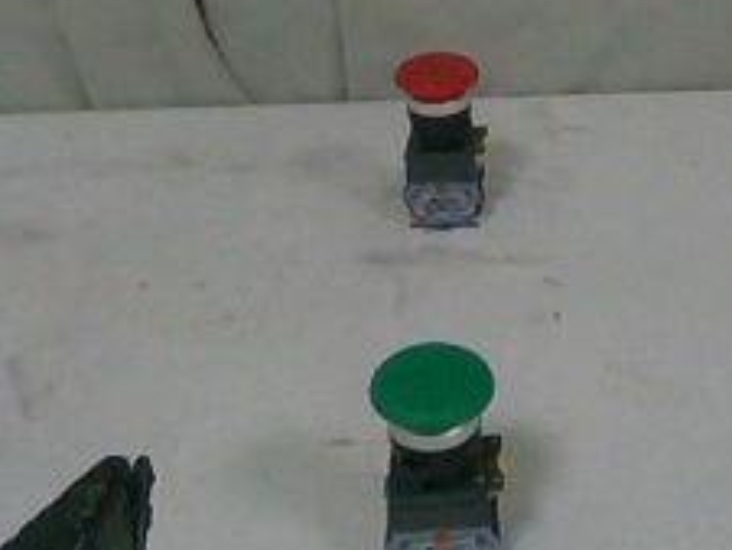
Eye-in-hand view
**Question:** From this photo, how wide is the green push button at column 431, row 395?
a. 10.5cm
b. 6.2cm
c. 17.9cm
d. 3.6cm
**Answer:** d. 3.6cm

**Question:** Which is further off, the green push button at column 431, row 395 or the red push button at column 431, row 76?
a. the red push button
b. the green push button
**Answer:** a. the red push button

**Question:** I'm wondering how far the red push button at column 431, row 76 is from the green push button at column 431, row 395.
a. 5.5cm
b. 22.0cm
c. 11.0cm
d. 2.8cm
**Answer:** b. 22.0cm

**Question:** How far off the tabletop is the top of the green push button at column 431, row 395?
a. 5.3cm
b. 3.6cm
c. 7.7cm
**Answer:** c. 7.7cm

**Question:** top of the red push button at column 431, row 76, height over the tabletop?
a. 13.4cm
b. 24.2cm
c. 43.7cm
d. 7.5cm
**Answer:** d. 7.5cm

